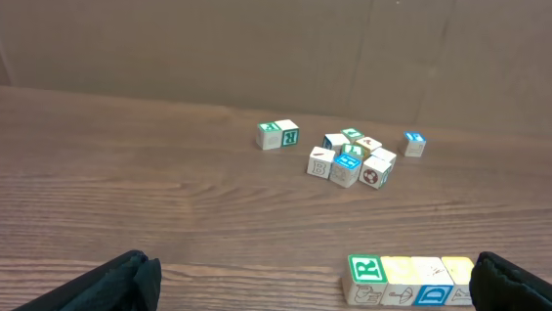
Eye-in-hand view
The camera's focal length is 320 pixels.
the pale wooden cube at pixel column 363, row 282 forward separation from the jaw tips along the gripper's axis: 5 inches
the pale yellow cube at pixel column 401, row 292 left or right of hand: right
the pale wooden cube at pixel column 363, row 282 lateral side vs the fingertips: right
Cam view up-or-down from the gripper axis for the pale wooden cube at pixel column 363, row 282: down
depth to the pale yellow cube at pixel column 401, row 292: 11 inches
